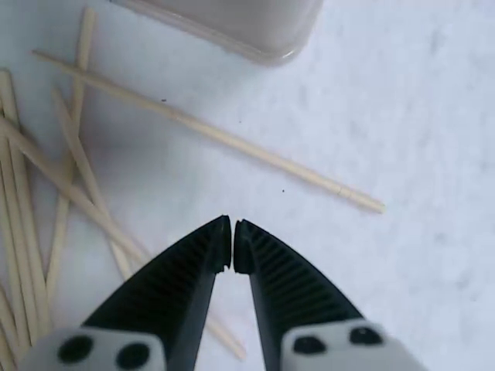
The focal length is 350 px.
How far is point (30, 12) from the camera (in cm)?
18.0
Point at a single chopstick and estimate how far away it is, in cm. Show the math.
Position in the image: (209, 131)
Edges: (33, 52), (385, 210)
Size in the image = sqrt((385 - 33)^2 + (210 - 52)^2) = 386 px
True size: about 20.0 cm
Depth = focal length * true size / size in the image = 350 * 20.0 / 386 = 18.1 cm
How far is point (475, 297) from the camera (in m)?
0.18
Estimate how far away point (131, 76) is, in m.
0.18
